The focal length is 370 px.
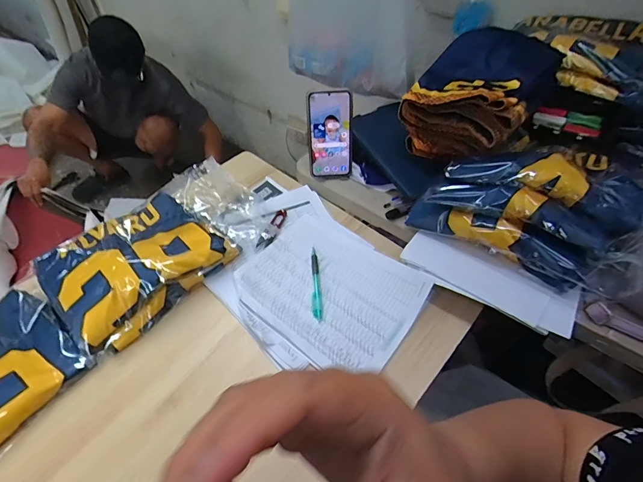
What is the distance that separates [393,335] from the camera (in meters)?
0.583

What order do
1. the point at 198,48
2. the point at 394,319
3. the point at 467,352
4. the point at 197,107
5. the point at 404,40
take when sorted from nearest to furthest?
the point at 394,319, the point at 404,40, the point at 467,352, the point at 197,107, the point at 198,48

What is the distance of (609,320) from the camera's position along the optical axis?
19.92 inches

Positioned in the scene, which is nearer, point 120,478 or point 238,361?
point 120,478

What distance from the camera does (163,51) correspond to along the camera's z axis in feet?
6.924

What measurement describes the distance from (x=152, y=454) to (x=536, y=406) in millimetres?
447

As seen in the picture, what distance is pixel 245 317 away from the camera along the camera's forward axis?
584 millimetres

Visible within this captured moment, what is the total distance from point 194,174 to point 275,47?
98.2 cm

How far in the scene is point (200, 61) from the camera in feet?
6.482

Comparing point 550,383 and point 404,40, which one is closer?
point 404,40

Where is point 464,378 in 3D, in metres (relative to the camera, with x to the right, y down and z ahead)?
(0.323, 0.309, 0.843)

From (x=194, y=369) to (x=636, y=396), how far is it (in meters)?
0.762

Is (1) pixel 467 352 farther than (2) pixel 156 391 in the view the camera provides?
Yes

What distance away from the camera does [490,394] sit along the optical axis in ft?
2.678

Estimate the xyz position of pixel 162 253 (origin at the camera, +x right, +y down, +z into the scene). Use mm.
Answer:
(-248, 20, 581)

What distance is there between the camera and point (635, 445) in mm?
258

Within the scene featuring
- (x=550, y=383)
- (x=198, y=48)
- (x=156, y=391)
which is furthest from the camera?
(x=198, y=48)

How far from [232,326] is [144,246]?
18.4 cm

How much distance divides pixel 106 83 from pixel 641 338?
1.753 m

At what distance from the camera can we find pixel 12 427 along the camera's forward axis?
46.9 cm

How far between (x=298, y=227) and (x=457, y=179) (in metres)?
0.292

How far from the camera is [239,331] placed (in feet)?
1.907

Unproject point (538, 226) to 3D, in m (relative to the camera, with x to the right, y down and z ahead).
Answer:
(0.296, -0.020, 0.509)
